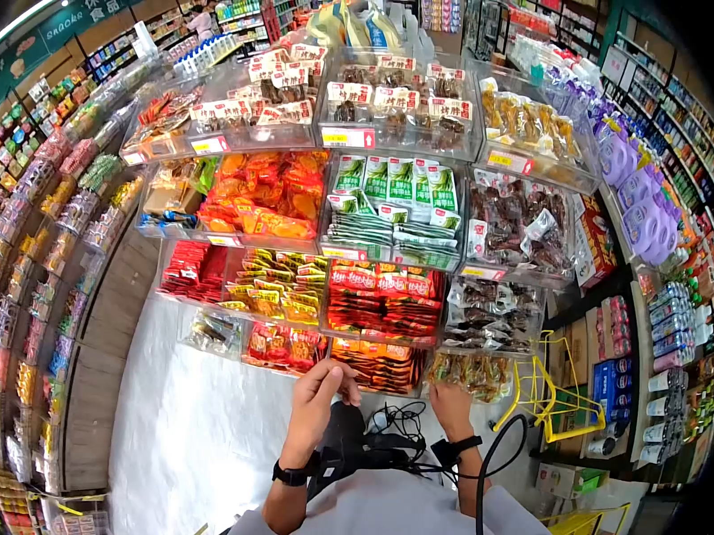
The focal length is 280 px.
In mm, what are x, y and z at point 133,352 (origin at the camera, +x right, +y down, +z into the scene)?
(-1738, 661, 1555)

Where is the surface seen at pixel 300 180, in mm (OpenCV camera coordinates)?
(-126, -200, 603)

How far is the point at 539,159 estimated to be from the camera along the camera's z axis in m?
0.433

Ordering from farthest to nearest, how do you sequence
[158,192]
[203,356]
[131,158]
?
[203,356] → [158,192] → [131,158]

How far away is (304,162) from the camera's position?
0.584 metres

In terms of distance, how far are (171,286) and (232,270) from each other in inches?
9.96

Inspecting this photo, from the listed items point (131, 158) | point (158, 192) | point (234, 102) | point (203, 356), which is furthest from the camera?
point (203, 356)

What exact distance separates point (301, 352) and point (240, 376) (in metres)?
0.888

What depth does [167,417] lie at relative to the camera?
1334mm

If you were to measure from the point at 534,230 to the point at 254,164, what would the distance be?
2.175 ft

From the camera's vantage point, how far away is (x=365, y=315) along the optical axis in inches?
27.60

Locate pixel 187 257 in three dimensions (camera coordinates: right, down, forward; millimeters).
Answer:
(-581, -39, 819)

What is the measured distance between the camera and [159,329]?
1632 mm

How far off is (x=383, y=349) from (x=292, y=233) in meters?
0.449

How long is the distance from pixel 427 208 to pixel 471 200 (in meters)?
0.111

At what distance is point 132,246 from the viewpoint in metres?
1.539

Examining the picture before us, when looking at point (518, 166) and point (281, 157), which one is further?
point (281, 157)

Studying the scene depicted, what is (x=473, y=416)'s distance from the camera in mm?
1326

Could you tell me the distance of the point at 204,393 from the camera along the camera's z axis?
142.4 centimetres

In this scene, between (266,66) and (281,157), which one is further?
(281,157)

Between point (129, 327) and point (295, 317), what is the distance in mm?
1863

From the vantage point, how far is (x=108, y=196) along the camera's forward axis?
4.361 ft
